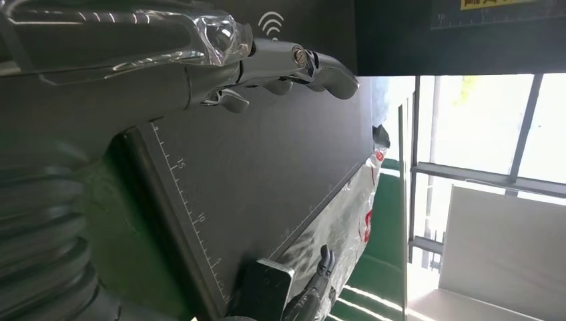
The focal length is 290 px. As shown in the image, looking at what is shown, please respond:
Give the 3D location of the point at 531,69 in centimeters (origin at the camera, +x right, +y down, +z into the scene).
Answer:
(21.5, -8.1, 24.7)

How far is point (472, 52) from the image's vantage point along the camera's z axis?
10.54 inches

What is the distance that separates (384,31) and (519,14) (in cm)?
11.2

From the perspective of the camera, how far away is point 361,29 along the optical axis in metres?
0.314

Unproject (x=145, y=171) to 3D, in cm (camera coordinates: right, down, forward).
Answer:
(-7.4, 0.4, 15.2)

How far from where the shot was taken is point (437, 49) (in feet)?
0.928

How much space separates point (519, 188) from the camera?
1.997m

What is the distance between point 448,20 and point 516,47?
0.203 ft

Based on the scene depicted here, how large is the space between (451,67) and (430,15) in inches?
2.12

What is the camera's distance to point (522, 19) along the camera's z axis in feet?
0.791

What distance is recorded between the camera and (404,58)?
0.989 feet

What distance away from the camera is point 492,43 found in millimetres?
257

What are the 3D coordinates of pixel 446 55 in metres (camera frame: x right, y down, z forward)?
(0.159, -0.106, 0.279)

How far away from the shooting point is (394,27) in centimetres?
29.7

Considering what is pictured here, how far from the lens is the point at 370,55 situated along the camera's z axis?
319 millimetres
